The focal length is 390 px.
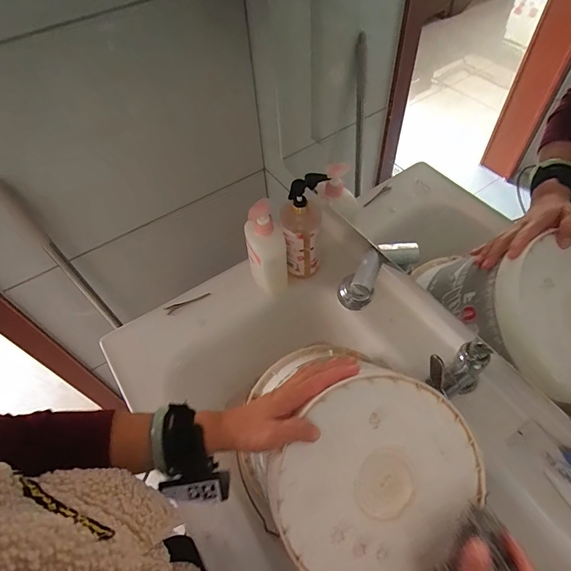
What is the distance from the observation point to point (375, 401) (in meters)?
0.410

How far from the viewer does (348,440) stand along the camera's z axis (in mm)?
403

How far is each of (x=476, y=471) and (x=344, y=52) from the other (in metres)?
0.844

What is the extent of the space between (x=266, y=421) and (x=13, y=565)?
0.218 metres

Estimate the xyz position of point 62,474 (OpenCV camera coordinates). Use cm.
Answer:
(-18.6, 15.8, 32.3)

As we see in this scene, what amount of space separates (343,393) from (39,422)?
30.7cm

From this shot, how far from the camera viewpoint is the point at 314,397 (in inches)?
15.83

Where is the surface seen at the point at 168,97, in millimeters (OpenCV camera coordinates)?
(-278, -447, 922)

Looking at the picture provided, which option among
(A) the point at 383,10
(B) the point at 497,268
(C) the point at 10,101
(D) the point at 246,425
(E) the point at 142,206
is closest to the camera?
(D) the point at 246,425

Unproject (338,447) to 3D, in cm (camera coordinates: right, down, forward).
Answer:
(5.5, 16.7, 40.0)

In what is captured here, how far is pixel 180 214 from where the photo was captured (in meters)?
0.930

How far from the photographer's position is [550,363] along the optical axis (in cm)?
47.7

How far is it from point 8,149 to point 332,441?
0.822 metres

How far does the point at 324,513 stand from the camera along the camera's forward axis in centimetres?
38.9

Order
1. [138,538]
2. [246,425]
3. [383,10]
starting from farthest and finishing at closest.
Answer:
[383,10] → [246,425] → [138,538]

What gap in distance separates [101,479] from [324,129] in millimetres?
907

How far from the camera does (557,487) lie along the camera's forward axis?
0.506 m

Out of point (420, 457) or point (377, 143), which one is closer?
point (420, 457)

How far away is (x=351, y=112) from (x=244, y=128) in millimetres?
350

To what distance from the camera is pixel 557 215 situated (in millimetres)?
520

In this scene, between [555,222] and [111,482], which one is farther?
[555,222]

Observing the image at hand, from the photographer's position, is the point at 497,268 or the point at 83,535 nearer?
the point at 83,535

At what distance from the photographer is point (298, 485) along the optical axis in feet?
1.279
